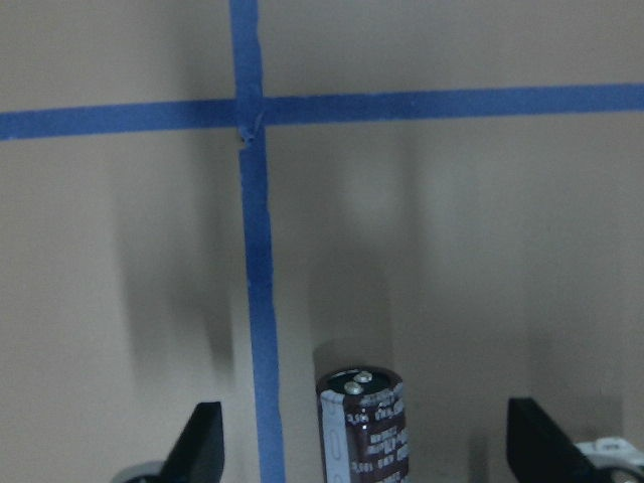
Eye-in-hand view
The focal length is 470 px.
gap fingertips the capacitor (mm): 12
